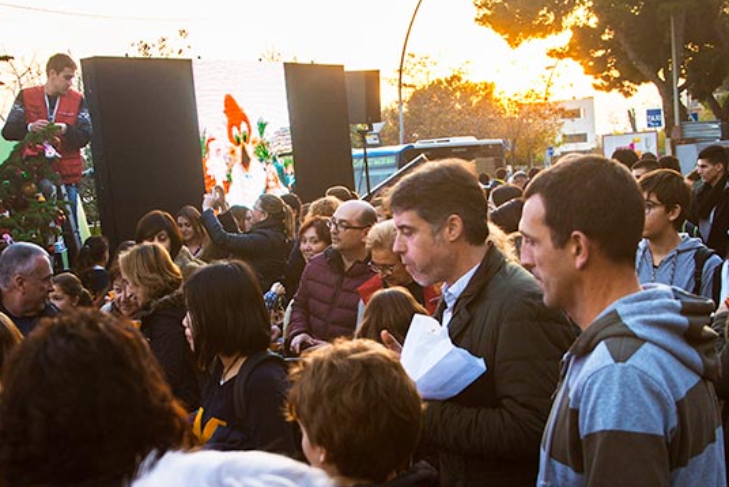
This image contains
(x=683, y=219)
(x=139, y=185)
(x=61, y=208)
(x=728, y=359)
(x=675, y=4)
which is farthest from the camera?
(x=675, y=4)

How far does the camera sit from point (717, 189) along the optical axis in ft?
27.4

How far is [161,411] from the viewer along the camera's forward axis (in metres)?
2.03

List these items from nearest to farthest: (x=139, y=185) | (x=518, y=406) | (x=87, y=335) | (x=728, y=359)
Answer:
(x=87, y=335) → (x=518, y=406) → (x=728, y=359) → (x=139, y=185)

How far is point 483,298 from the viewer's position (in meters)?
2.77

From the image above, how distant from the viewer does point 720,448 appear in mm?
2083

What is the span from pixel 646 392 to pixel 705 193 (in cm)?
717

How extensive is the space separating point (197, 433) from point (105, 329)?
1245mm

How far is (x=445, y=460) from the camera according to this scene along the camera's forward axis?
2788 millimetres

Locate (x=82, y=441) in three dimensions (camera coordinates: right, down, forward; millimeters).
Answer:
(-624, 438, 1878)

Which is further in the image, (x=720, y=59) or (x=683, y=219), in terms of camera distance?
(x=720, y=59)

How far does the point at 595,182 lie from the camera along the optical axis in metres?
2.07

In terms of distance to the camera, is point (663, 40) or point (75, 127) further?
point (663, 40)

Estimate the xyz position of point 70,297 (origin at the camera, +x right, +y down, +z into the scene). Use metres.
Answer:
(-1.96, 0.36, 5.63)

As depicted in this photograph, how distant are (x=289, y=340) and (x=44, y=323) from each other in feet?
10.5

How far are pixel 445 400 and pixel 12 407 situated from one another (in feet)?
4.35

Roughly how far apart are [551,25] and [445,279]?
34.0 metres

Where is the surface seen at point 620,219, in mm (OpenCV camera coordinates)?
(607, -57, 2057)

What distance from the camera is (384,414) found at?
2.14 meters

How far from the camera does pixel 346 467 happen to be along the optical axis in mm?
2125

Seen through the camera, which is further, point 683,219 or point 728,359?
point 683,219

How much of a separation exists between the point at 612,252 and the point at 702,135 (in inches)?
1271

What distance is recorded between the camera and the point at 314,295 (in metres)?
5.18
